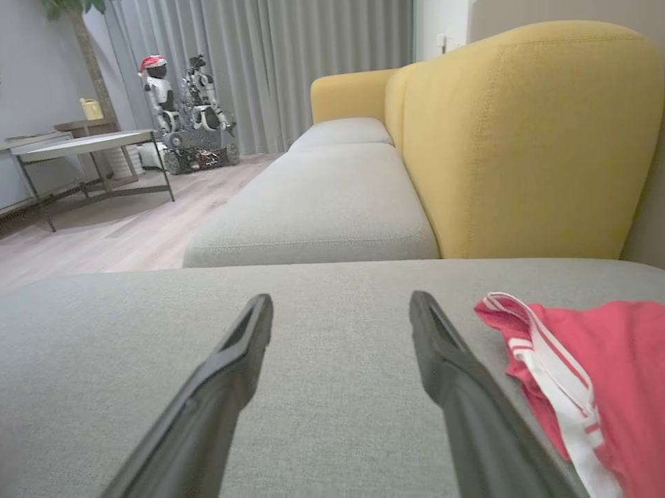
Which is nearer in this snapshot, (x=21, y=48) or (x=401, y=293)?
(x=401, y=293)

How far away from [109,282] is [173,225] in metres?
1.54

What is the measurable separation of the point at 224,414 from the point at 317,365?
10.04 inches

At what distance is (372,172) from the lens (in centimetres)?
108.3

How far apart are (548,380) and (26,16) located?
4021 millimetres

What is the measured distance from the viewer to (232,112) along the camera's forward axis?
3.84m

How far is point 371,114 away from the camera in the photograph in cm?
285.6

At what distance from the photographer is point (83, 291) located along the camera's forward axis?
0.52 m

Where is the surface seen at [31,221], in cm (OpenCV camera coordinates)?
(-210.1, -19.5, 236.3)

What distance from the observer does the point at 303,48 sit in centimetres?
355.3

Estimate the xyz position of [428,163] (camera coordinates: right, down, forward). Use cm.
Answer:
(24.7, -21.9, 89.1)

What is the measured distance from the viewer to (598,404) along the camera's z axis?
21.4cm

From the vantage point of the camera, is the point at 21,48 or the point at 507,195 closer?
the point at 507,195

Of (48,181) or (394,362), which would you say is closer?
(394,362)

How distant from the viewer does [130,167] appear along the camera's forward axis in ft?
10.50

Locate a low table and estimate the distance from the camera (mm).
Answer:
(94,145), 2038 mm

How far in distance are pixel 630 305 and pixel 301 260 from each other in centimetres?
53.3

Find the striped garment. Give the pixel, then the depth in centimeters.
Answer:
[641, 387], 22.6 centimeters

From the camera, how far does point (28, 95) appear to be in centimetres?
267.5
